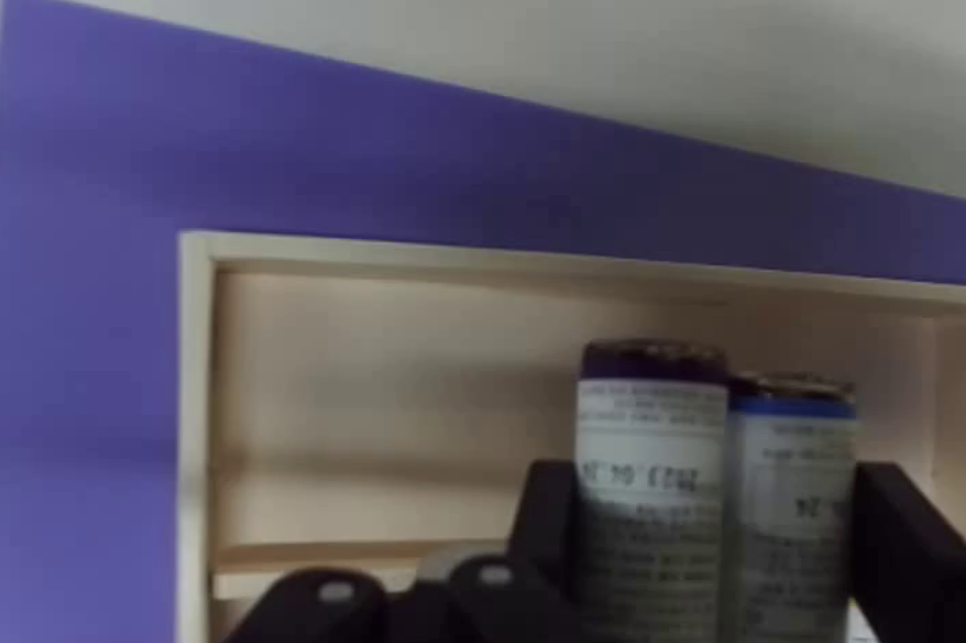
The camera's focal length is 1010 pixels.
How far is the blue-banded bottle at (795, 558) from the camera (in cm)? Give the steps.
Physical size ≈ 1.9 cm
Opposite edges: (725, 556), (845, 561)
Apparent size = sqrt((845 - 725)^2 + (561 - 556)^2) = 120 px
Depth = focal length * physical size / apparent size = 1010 * 1.9 / 120 = 16.0 cm
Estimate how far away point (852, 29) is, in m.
0.346
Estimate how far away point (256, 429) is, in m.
0.276
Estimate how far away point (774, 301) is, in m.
0.328
